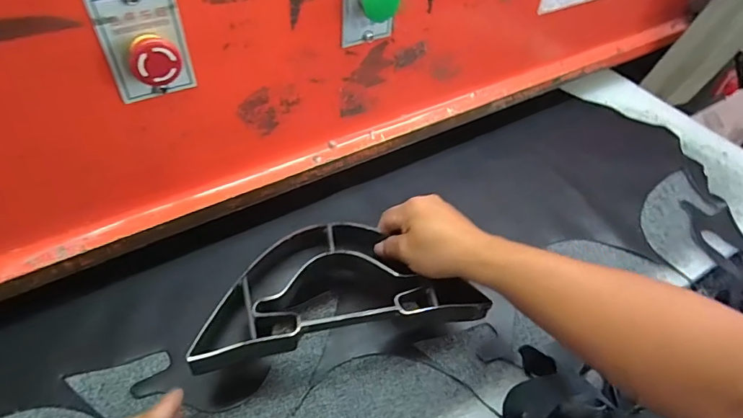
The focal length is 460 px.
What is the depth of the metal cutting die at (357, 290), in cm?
44.1
